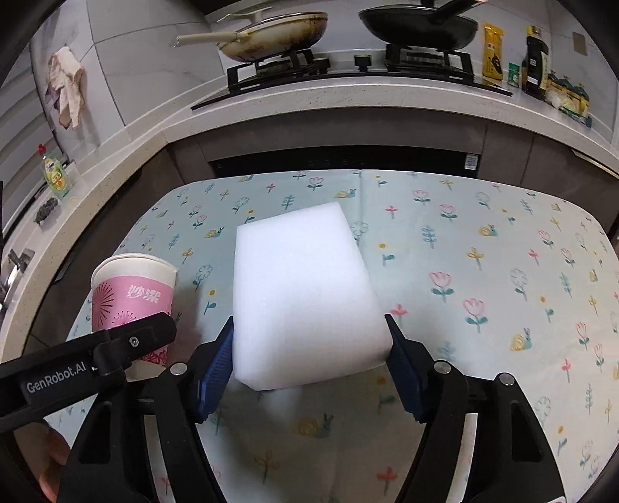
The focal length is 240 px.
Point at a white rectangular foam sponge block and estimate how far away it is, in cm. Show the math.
Position in the image: (305, 293)
Edge pixels: (232, 315), (370, 280)
Apparent size = √((370 − 232)² + (315 − 280)²) = 142 px
Physical size ≈ 6.7 cm
Distance from the camera = focal length × physical size / apparent size = 240 × 6.7 / 142 = 11.3 cm
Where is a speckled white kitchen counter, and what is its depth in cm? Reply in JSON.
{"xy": [348, 92], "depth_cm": 31.6}
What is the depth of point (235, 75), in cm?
49.8
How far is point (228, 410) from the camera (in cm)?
11.6
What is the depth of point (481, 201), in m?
0.185
